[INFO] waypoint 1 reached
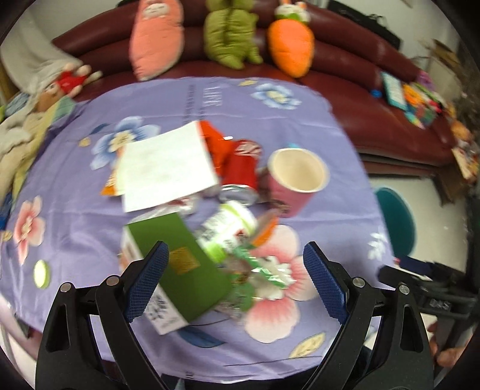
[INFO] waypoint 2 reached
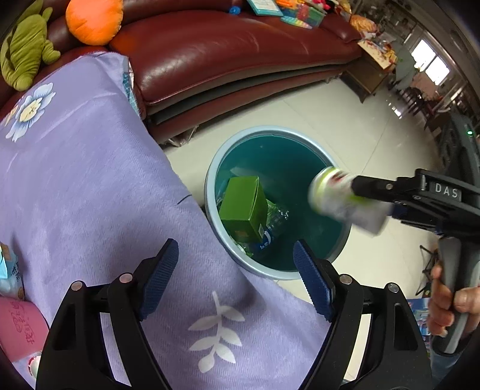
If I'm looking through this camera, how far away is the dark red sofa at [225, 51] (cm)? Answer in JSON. {"estimate_cm": 40.3}
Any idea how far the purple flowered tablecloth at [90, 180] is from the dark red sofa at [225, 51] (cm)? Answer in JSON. {"estimate_cm": 48.6}
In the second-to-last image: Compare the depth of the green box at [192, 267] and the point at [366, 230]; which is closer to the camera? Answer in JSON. {"estimate": "green box at [192, 267]"}
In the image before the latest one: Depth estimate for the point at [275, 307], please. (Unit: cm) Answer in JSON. {"estimate_cm": 20.8}
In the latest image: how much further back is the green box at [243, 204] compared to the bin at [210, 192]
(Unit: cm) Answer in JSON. {"estimate_cm": 9.5}
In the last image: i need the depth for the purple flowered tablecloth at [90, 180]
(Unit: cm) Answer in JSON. {"estimate_cm": 13.5}
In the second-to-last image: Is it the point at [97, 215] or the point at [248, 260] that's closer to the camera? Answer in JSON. {"estimate": "point at [248, 260]"}
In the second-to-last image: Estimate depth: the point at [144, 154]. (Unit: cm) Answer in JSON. {"estimate_cm": 26.8}
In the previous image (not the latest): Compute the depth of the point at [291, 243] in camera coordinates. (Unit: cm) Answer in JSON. {"estimate_cm": 25.4}
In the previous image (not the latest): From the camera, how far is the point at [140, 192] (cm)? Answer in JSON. {"estimate_cm": 23.5}
